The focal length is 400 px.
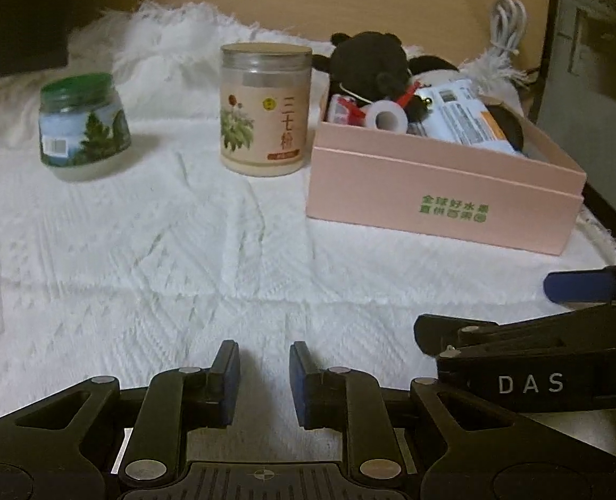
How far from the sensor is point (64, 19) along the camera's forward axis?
1.007ft

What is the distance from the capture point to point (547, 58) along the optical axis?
0.362 metres

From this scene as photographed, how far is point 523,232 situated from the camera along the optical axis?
255 mm

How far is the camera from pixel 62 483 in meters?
0.047

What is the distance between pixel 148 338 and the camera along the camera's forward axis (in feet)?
0.550

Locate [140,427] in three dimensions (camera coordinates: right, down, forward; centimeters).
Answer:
(-3.3, 3.6, 6.8)

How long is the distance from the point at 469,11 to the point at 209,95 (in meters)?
0.349

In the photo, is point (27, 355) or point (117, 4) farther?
point (117, 4)

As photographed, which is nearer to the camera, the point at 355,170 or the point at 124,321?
the point at 124,321

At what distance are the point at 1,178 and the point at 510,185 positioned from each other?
1.412 ft

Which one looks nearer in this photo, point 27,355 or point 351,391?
point 351,391

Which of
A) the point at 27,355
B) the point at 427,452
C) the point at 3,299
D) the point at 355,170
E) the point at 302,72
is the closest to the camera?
the point at 427,452

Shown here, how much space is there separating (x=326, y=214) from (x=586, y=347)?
0.193 metres

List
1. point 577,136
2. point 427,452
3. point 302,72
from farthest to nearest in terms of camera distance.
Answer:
point 577,136
point 302,72
point 427,452

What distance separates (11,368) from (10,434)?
0.117 meters

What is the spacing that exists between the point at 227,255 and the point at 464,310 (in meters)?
0.137

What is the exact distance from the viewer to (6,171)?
0.306 meters

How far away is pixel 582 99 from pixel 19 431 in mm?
505

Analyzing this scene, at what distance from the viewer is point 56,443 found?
56 millimetres

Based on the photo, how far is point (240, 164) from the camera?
0.312m

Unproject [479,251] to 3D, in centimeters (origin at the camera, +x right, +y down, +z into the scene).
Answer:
(11.8, 0.1, 25.6)

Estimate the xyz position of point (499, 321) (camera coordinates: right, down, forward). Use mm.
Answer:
(107, 39, 200)

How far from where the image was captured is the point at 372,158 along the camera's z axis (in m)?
0.241
